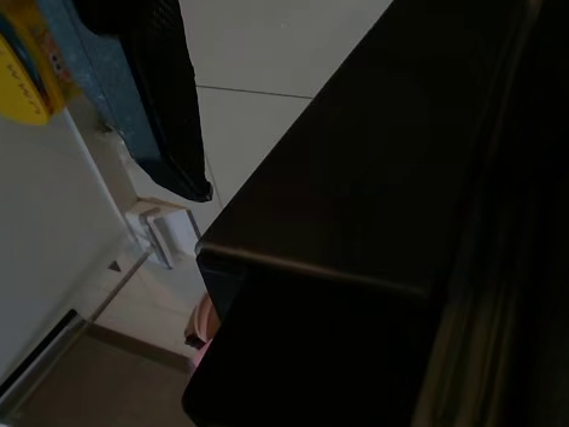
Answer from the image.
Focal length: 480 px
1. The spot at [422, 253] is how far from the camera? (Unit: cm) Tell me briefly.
From where the picture was taken, the spot at [422, 253] is about 7.8 cm away.
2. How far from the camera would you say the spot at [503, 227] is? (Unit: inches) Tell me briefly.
From the lens, the spot at [503, 227] is about 3.3 in away.
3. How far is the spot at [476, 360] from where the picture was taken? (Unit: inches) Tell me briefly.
The spot at [476, 360] appears at a camera distance of 2.8 in.
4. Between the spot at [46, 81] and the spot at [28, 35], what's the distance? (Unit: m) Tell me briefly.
Between the spot at [46, 81] and the spot at [28, 35], the distance is 0.081 m.
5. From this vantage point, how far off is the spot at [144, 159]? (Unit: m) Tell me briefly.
The z-distance from the camera to the spot at [144, 159] is 0.091 m.
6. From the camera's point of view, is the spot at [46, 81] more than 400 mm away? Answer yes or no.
Yes
